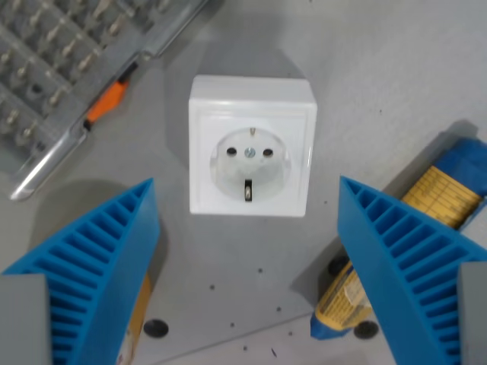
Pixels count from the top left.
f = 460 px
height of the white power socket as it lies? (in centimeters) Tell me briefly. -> The white power socket rises 5.1cm from the table.
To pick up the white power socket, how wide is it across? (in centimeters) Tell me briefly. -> Side to side, the width of the white power socket is about 5.9cm.
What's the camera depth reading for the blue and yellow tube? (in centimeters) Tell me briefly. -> The distance between the lens and the blue and yellow tube is 25.9cm.
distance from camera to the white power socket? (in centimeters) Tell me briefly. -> Relative to the camera, the white power socket sits at a depth of 23.5cm.
